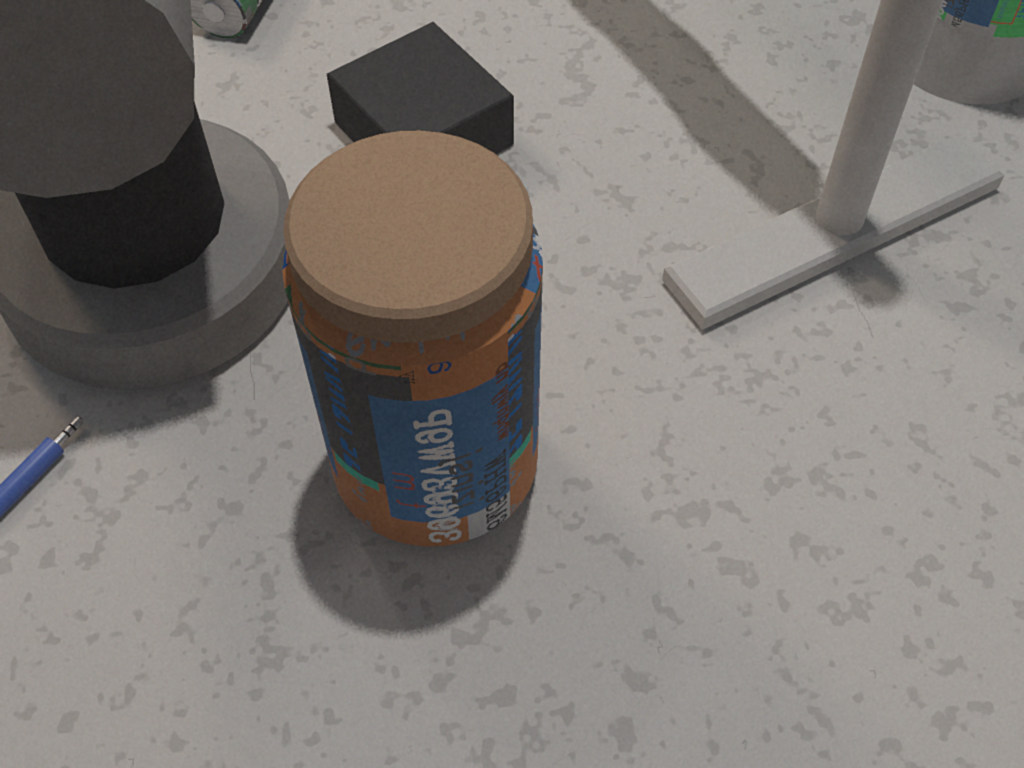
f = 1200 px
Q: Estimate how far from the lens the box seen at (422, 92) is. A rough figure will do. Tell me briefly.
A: The depth is 53 cm.
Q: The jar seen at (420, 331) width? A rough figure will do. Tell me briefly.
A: About 7 cm.
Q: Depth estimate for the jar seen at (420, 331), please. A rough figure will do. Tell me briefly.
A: It's roughly 33 cm from the lens.
